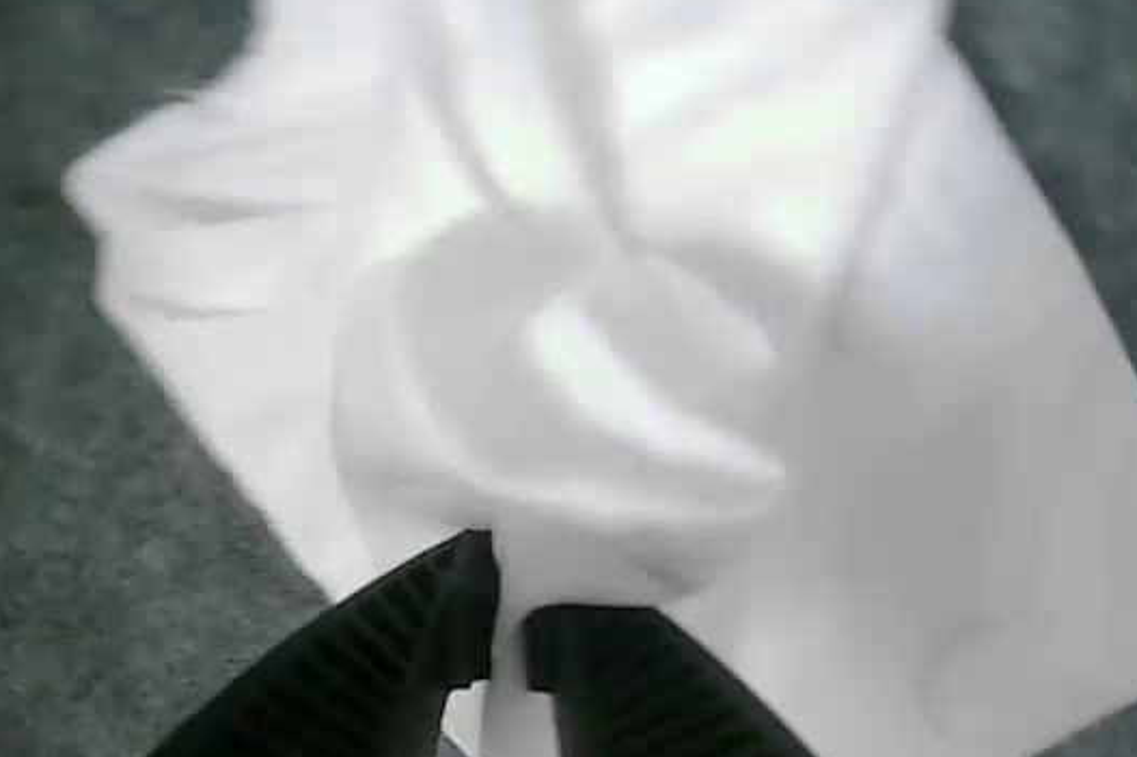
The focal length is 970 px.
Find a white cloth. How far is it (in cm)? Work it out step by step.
Position in the image: (603, 225)
Endpoints: (250, 495), (1033, 186)
Size in the image = sqrt((1033 - 250)^2 + (495 - 186)^2) = 842 px
Real size: about 13.8 cm
Distance from the camera = focal length * real size / size in the image = 970 * 13.8 / 842 = 15.9 cm
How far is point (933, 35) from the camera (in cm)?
14.5
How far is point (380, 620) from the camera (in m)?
0.110
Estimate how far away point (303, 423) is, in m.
0.158
